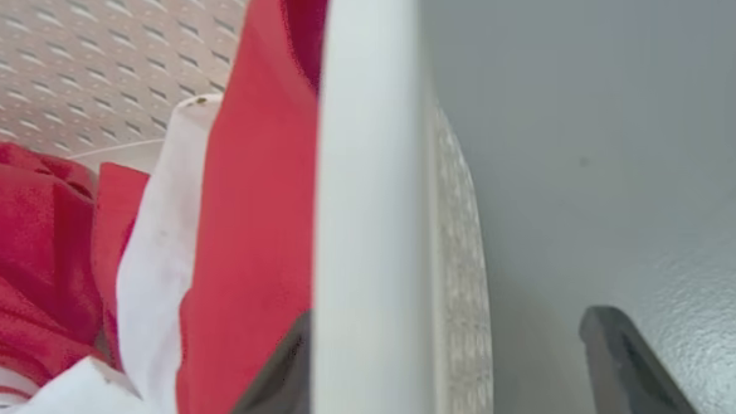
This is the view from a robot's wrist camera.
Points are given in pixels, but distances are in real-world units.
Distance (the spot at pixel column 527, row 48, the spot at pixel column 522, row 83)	13mm
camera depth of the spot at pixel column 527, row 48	214mm
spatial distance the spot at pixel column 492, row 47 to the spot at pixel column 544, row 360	109mm
